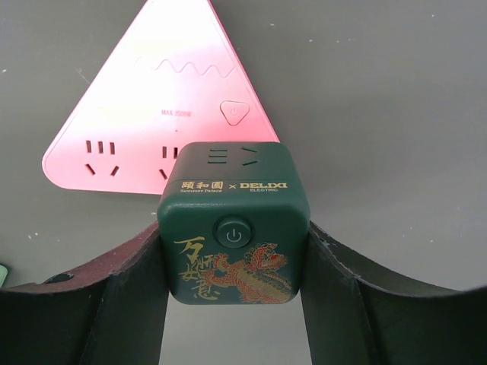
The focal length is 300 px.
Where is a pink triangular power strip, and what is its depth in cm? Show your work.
Location: (171, 87)
Opposite edges: (46, 153), (237, 58)
Apparent size = sqrt((237 - 46)**2 + (153 - 58)**2) = 213 px
Actual size ~ 11.9 cm
Distance from the camera = focal length * actual size / apparent size = 300 * 11.9 / 213 = 16.8 cm
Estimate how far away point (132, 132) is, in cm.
16.7
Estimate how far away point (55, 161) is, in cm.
16.7
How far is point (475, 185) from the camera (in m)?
0.24
